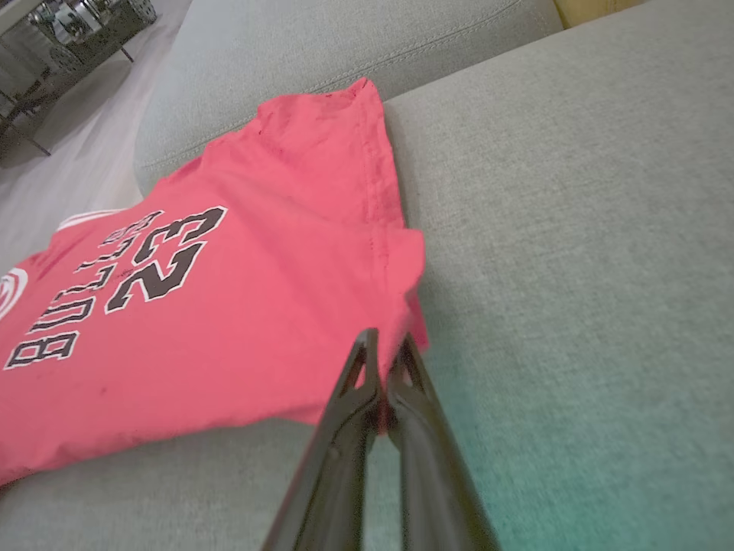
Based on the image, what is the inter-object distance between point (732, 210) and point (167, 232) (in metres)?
0.311

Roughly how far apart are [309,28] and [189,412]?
453mm

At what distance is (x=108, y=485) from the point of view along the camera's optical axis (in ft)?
0.568

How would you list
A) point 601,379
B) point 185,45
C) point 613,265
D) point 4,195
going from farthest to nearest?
point 4,195 > point 185,45 > point 613,265 > point 601,379

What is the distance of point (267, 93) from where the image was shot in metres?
0.441

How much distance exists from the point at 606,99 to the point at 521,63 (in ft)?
0.263

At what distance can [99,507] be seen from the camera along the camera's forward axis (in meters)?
0.168

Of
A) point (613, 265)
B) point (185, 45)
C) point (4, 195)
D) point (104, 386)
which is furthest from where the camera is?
point (4, 195)

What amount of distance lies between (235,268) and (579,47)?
0.840 feet

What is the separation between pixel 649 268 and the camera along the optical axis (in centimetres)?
13.8

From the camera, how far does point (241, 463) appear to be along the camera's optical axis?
154 millimetres

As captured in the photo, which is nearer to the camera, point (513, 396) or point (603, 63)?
point (513, 396)

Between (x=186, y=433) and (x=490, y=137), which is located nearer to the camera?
(x=186, y=433)

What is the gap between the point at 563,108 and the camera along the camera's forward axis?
20.7 centimetres

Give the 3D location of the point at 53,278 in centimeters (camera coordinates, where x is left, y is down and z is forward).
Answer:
(25.3, 0.2, 30.4)

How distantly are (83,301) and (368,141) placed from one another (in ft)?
0.711

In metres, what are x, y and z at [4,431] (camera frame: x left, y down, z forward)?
(0.193, 0.082, 0.191)

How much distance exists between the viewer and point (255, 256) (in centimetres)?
20.4

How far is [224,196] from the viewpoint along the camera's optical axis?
26.3 centimetres

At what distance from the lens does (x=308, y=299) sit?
0.556 ft

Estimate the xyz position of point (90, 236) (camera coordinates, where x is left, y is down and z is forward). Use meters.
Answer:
(0.242, -0.034, 0.335)

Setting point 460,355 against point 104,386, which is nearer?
point 460,355

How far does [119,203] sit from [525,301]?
1394mm
